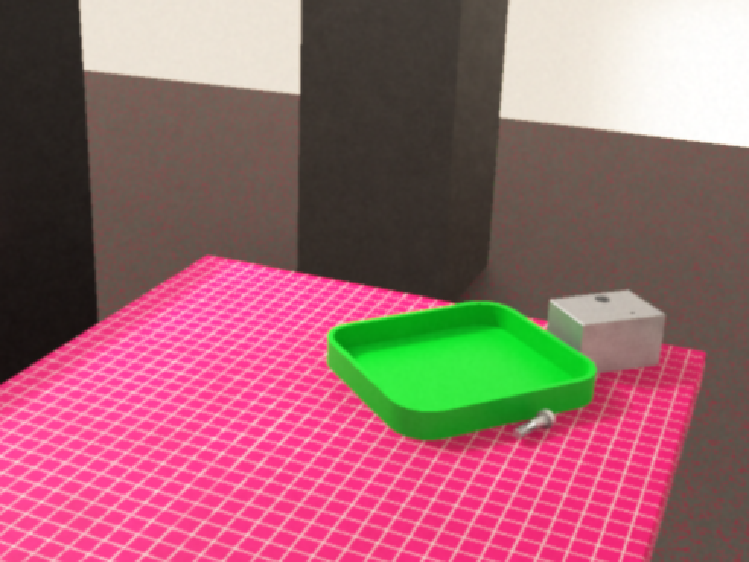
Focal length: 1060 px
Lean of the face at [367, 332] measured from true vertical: 0°
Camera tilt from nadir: 68°
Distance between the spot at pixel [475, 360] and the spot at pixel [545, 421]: 5 in
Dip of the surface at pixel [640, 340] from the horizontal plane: 90°
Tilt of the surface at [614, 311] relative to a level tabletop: 0°
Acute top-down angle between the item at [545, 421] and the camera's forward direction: 45°
